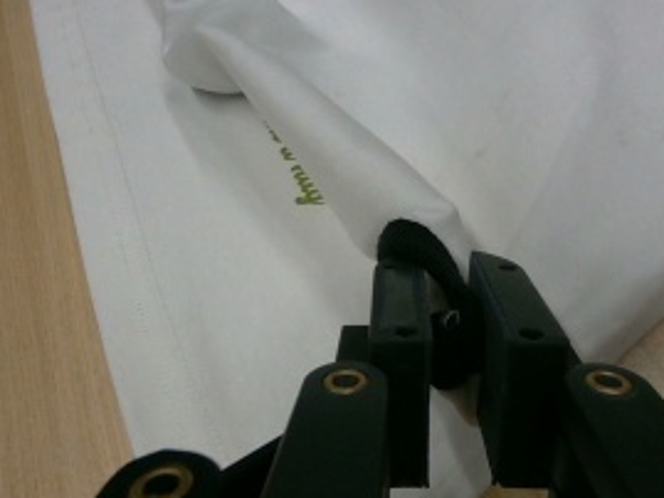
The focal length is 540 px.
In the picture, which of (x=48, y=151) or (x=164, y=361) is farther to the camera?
(x=48, y=151)

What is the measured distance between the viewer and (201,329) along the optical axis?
0.488 feet

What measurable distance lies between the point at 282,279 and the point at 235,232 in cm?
2.4

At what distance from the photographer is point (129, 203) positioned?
180 millimetres

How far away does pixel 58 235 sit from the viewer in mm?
181

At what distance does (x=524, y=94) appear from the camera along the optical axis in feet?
0.498

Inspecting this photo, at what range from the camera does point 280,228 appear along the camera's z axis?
0.162 meters

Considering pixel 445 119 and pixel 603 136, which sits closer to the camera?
pixel 603 136

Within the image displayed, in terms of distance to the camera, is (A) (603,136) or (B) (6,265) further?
(B) (6,265)

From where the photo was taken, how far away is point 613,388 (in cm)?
6.4

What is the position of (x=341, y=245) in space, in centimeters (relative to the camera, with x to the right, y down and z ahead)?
(0.3, -0.1, 15.3)

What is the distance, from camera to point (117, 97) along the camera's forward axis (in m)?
0.213

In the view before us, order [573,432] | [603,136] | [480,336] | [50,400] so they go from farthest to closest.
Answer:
[50,400] → [603,136] → [480,336] → [573,432]

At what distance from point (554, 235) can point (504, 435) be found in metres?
0.061

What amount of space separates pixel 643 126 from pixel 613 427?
9.7 centimetres

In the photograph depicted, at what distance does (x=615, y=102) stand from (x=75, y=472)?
16.6 cm

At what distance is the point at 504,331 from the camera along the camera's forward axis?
0.072 m

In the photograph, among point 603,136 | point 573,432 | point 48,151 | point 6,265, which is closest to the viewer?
point 573,432

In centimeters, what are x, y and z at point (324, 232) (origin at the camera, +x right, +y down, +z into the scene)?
(-0.2, -0.5, 15.7)

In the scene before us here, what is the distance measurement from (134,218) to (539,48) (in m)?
0.136

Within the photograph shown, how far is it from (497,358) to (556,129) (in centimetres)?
8.7

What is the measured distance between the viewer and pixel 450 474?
90 millimetres

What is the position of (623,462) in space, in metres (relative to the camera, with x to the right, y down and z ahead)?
(0.030, 0.022, 0.051)
